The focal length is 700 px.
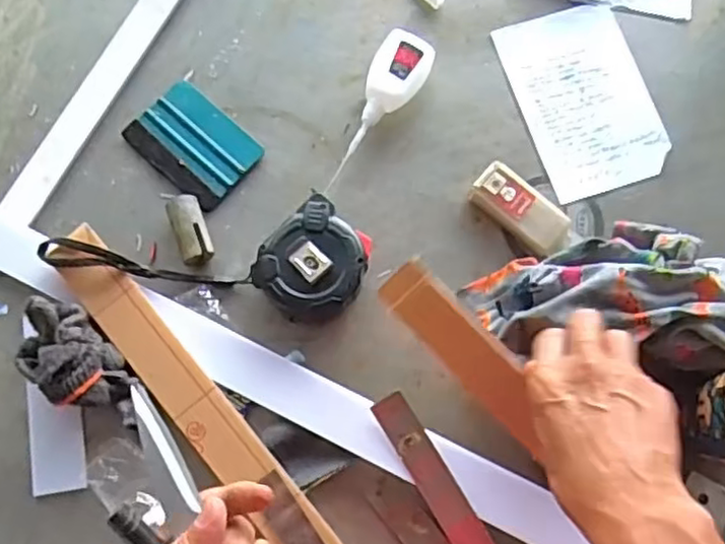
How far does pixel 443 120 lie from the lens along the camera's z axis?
0.591 m

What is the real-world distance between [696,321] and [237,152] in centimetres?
36.8

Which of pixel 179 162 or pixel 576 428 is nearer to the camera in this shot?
pixel 576 428

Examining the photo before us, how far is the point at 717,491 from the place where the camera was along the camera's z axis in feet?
1.700

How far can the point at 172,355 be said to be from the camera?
0.522 m

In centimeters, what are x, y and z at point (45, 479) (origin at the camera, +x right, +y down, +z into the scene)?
(-23.3, 15.2, 51.3)

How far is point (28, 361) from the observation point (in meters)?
0.480

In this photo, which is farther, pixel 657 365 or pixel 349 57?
pixel 349 57

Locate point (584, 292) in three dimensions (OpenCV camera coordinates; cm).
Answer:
(15.6, 1.5, 49.2)

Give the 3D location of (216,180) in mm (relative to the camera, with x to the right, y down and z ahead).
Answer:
(-118, -74, 566)

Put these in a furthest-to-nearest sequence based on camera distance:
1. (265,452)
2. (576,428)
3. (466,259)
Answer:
(466,259)
(265,452)
(576,428)

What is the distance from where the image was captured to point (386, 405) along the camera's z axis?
1.662ft

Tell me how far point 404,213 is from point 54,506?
1.139 ft

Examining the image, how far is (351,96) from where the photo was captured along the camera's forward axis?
594 millimetres

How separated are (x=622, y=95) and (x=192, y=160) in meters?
0.364

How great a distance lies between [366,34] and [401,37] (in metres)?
0.047

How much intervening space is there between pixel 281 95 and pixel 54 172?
19.5cm

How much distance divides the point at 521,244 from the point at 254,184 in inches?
8.70

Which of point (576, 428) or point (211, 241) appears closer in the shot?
point (576, 428)

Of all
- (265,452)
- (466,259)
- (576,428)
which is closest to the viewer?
(576,428)

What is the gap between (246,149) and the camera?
1.880ft

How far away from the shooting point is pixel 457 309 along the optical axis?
489 mm

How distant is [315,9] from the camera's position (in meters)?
0.611
